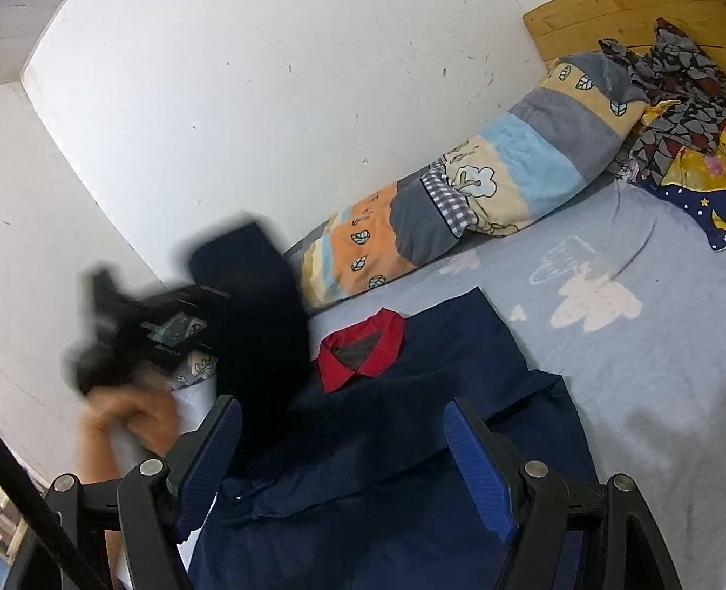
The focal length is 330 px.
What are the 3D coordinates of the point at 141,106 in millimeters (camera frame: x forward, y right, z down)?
(1003, -921, -826)

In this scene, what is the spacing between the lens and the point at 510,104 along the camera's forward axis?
42.21 inches

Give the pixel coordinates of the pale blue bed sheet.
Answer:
(672,372)

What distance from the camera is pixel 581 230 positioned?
0.52 metres

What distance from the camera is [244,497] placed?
42.7 cm

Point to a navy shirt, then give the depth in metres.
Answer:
[402, 507], 0.291 metres

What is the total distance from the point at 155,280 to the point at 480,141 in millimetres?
1505

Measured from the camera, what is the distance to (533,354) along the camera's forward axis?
0.40 meters

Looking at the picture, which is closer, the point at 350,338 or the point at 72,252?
the point at 350,338

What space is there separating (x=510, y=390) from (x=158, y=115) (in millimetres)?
1502

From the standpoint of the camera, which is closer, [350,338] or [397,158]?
[350,338]

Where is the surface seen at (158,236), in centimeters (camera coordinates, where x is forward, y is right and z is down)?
(132.5, -95.1, -28.6)

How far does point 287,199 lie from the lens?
1.27 metres

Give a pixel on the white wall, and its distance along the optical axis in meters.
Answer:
(240,102), 1.052 meters

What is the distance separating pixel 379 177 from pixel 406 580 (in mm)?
1248

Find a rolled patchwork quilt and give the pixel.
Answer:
[483,183]

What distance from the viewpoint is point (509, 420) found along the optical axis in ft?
1.09

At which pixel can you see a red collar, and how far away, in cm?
[364, 345], 62.0 cm

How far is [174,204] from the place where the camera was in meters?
1.25

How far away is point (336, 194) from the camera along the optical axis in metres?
1.27

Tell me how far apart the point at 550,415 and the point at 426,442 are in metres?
0.14

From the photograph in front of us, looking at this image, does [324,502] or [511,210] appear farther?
[511,210]
